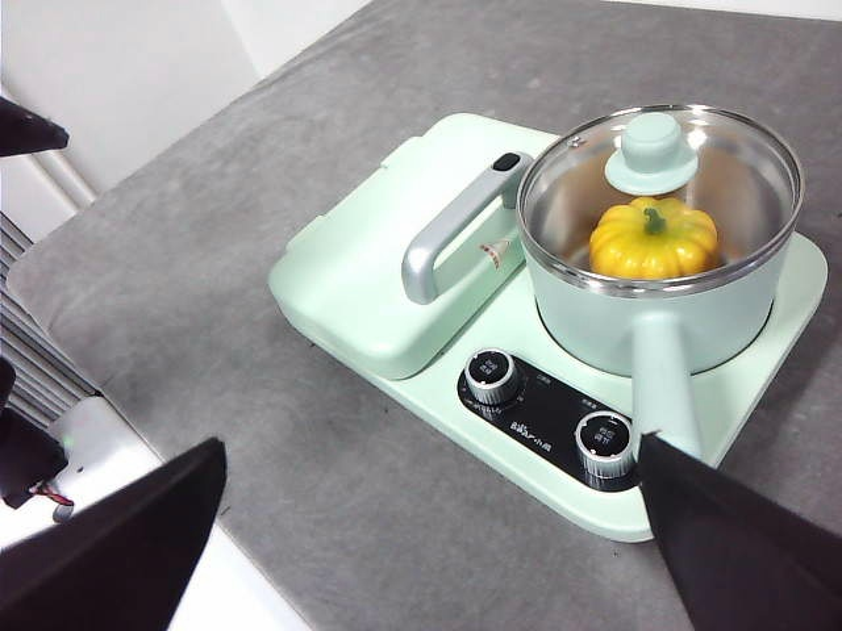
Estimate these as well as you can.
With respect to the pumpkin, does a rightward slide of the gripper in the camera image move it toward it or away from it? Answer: toward it
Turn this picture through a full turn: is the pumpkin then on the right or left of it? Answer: right
